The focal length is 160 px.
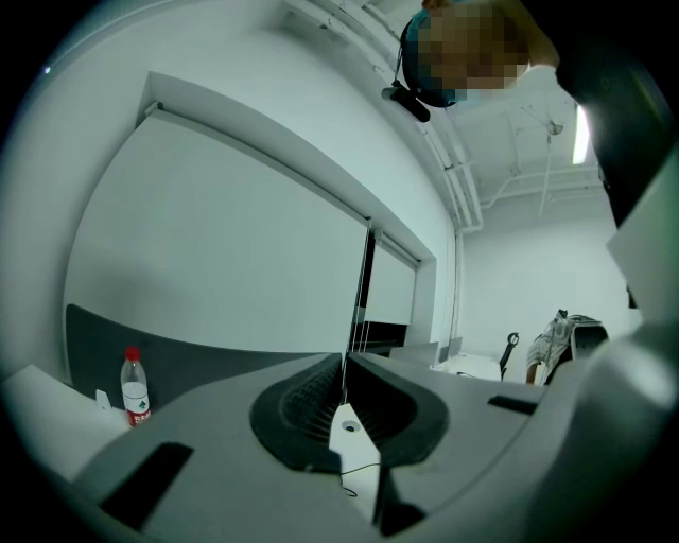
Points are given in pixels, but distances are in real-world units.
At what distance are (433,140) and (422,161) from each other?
299 millimetres

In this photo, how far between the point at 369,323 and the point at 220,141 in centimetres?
128.0

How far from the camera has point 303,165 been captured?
0.649 meters

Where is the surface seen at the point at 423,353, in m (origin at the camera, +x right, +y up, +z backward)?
(0.567, -0.561, -0.942)

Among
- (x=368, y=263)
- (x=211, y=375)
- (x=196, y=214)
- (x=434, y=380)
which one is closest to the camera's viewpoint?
(x=434, y=380)

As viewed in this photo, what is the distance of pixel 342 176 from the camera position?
27.20 inches

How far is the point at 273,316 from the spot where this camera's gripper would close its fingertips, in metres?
0.543

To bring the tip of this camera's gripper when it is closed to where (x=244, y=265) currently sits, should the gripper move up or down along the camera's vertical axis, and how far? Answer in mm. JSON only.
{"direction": "up", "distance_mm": 73}

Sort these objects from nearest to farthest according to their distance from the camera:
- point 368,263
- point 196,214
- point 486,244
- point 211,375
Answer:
1. point 211,375
2. point 196,214
3. point 368,263
4. point 486,244

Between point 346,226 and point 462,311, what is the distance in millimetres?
2224

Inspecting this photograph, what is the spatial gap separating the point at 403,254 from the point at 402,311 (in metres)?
0.482

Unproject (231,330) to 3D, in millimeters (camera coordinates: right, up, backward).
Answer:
(-372, -204, -470)

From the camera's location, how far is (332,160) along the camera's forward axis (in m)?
0.612

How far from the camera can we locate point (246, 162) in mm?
519

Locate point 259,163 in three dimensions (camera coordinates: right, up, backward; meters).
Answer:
(-0.339, 0.451, -0.554)

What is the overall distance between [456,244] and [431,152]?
1.453 meters

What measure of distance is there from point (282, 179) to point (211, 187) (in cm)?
29.3

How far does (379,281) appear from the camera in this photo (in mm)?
1078

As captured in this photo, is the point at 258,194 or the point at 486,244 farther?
the point at 486,244

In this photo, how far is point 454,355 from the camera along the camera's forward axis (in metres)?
1.548

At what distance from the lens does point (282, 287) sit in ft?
1.981

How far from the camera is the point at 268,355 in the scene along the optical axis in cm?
37.9

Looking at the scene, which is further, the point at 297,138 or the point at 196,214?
the point at 297,138

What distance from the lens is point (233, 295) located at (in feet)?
1.598

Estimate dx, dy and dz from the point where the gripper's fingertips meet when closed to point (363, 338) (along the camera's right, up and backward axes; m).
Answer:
(0.136, -0.369, -0.835)

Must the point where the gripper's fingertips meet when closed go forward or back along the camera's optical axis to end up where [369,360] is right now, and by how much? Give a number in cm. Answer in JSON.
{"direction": "back", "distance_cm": 2.1}

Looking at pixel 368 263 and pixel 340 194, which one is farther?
pixel 368 263
